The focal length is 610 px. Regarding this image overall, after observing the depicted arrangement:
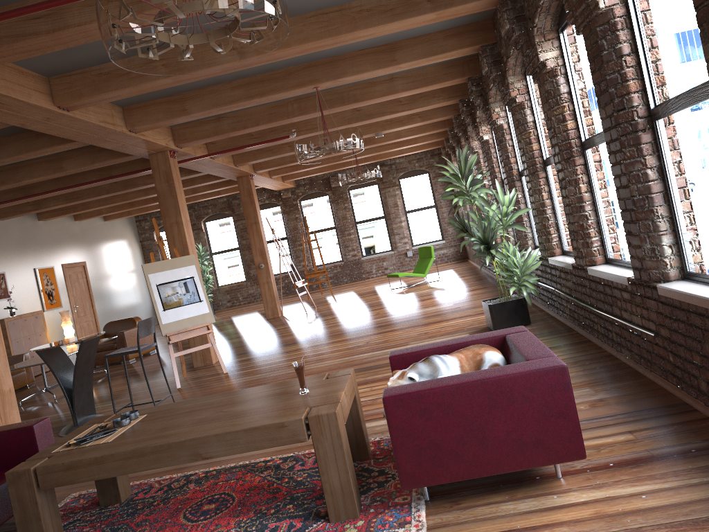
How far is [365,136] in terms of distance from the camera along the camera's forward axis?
11.4m

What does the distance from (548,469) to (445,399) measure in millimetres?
762

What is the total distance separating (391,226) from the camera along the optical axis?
57.8 ft

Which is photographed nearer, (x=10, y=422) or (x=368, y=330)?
(x=10, y=422)

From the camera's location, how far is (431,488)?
10.4 feet

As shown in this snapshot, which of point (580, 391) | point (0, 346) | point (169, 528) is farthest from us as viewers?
point (0, 346)

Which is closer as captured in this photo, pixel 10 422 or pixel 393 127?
pixel 10 422

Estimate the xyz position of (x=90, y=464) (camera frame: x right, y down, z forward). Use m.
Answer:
(-1.33, 1.14, 3.09)

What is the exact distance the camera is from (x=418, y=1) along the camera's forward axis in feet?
17.6

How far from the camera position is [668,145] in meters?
3.57

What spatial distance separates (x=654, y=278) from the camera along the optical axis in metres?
3.81

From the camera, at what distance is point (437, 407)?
2835mm

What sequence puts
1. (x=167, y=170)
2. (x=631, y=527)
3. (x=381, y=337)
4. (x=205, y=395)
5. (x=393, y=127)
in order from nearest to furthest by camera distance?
(x=631, y=527), (x=205, y=395), (x=381, y=337), (x=167, y=170), (x=393, y=127)

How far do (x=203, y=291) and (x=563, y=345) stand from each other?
4.58m

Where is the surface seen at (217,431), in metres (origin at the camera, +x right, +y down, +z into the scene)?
(-0.68, 0.97, 3.05)

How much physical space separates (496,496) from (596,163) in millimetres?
2985

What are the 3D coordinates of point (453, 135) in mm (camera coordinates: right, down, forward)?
(2044, -2102, 12617)

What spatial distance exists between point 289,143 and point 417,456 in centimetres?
915

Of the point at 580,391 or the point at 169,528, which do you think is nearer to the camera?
the point at 169,528

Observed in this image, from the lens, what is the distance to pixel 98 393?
27.3 feet

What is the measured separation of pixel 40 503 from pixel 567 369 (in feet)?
8.86

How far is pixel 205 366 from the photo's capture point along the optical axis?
28.4 ft

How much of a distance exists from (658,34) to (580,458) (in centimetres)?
235
